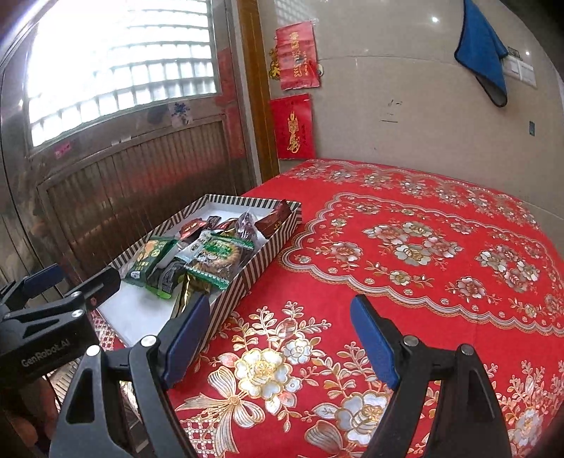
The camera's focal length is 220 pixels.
Please tell me whether the surface at <154, 303> or the surface at <324, 55> is farther from the camera.
The surface at <324, 55>
From the viewpoint of this shot, is the surface at <319, 252> under 20 centimetres away?
No
What's the distance from my viewpoint to the surface at <243, 153>?
About 79.1 centimetres
Let me know the depth of the surface at <300, 109>.
About 71.4 centimetres
